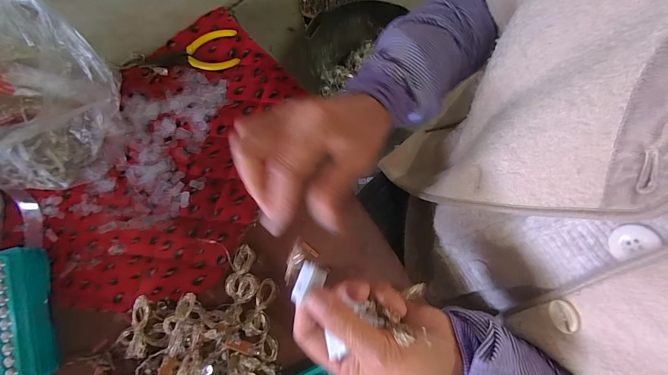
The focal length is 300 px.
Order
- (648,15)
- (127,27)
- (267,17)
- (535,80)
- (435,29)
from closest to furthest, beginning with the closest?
(648,15) < (535,80) < (435,29) < (127,27) < (267,17)

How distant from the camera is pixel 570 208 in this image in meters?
0.201

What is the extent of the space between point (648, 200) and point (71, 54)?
1.504 feet

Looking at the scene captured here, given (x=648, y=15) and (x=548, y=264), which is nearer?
(x=648, y=15)

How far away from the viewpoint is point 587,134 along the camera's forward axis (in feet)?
0.602

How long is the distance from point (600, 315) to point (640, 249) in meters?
0.049

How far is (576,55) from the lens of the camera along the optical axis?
192 millimetres

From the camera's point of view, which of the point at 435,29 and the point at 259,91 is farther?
the point at 259,91

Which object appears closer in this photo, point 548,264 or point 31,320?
point 548,264

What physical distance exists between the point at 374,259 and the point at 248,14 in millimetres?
371

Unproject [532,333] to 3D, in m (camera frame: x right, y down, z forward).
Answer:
(0.162, 0.119, 0.243)

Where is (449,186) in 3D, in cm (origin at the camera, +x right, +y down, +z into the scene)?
(11.2, -0.1, 29.0)

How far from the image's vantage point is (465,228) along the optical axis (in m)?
0.293

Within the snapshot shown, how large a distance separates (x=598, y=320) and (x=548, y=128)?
0.428 feet

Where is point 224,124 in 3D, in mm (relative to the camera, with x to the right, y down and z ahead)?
(-128, -74, 348)

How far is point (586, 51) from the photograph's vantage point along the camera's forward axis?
186 millimetres

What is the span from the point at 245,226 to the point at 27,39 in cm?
27.0

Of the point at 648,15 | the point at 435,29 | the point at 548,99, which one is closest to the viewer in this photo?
the point at 648,15

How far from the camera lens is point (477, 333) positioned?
0.730 feet

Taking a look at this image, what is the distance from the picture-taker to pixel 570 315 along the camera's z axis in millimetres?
212

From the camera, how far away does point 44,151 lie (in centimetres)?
32.9

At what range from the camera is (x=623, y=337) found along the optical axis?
183 mm

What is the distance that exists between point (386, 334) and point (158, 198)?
28.2cm
